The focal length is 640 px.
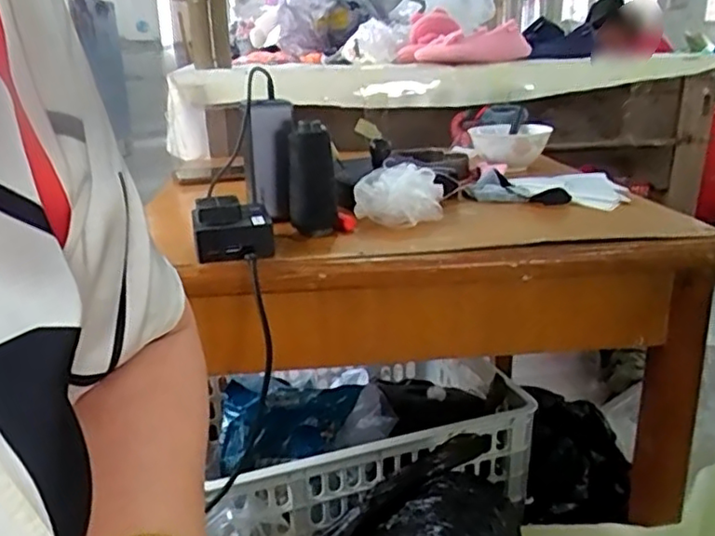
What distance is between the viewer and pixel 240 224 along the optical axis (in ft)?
1.96

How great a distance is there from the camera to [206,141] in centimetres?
115.6

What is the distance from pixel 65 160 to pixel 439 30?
118.6 cm

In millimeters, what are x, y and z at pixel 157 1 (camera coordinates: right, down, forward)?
(-370, -495, 1189)

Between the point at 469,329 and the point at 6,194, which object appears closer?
the point at 6,194

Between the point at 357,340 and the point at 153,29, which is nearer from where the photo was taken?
the point at 357,340

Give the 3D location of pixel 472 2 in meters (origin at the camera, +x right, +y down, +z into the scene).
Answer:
(0.363, -0.839, 2.024)

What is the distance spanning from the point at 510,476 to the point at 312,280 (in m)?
0.52

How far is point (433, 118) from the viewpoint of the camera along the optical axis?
118.3 centimetres

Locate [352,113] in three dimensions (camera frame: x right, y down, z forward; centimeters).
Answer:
(-1.0, -29.6, 122.5)

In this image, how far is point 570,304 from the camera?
628mm

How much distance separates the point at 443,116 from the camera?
1166 millimetres

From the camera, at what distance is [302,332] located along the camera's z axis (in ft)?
2.10

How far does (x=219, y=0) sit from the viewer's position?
118.2 cm

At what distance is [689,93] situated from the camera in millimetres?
1354

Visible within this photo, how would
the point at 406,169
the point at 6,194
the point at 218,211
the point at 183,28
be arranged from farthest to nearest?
the point at 183,28 > the point at 406,169 > the point at 218,211 > the point at 6,194

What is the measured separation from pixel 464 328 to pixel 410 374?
1.875 feet

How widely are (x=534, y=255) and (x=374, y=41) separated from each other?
0.87 metres

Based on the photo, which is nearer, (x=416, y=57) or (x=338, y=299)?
(x=338, y=299)

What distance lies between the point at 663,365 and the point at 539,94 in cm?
74.0

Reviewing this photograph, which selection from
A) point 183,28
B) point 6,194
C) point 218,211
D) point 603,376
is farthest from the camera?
point 603,376

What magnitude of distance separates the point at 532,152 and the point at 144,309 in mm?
750

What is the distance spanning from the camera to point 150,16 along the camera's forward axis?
3.935 feet
